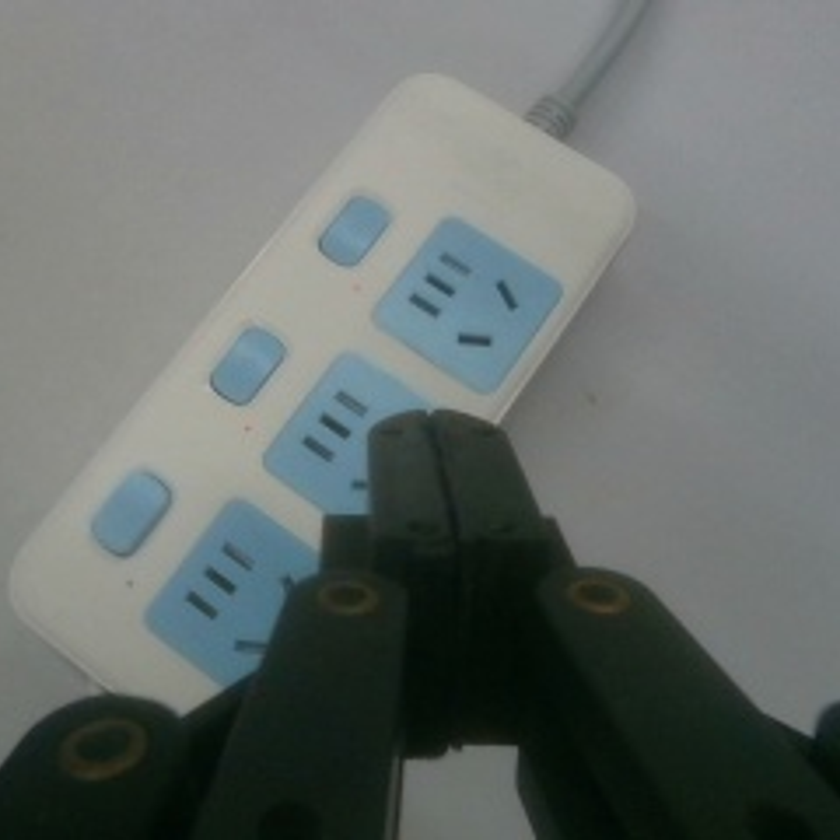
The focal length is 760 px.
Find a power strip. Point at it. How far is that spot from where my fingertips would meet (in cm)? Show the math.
Where the fingertips would meet: at (422, 464), depth ≈ 11.2 cm
Power strip: at (404, 302), depth ≈ 17.9 cm
Forward = object depth − fingertip depth = 17.9 − 11.2 = 6.7 cm
Right of the fingertips ≈ 0.1 cm
Down from the fingertips ≈ -3.4 cm
Total distance = √(forward² + right² + down²) = √(6.7² + 0.1² + (-3.4)²) = 7.5 cm
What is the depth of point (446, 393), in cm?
17.4
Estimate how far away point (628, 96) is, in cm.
22.5
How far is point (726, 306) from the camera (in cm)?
21.0
